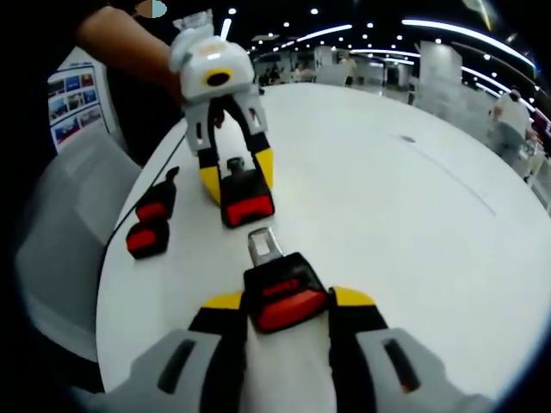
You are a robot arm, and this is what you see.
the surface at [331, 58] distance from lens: 154.3 inches
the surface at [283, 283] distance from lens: 4.3 inches
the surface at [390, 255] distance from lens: 5.7 inches
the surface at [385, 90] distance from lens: 147.2 inches
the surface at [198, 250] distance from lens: 6.6 inches
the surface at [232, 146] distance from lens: 13.5 inches
